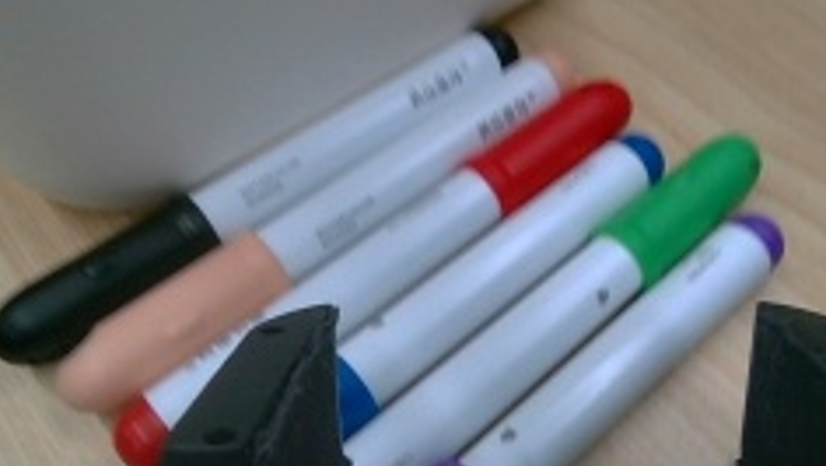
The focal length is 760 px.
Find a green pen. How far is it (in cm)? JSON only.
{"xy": [449, 404], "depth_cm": 14.2}
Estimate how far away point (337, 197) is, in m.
0.162
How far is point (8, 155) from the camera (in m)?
0.145
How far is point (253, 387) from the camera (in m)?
0.079
